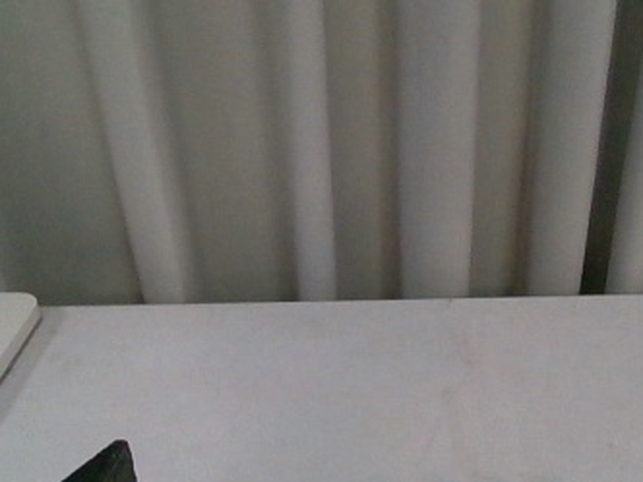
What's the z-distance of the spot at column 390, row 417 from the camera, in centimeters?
Approx. 48.0 centimeters.
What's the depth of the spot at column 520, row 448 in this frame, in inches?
Approx. 17.6 inches.
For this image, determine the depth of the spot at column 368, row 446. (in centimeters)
Approx. 45.7 centimeters.
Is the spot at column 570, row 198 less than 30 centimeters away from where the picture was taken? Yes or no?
No.
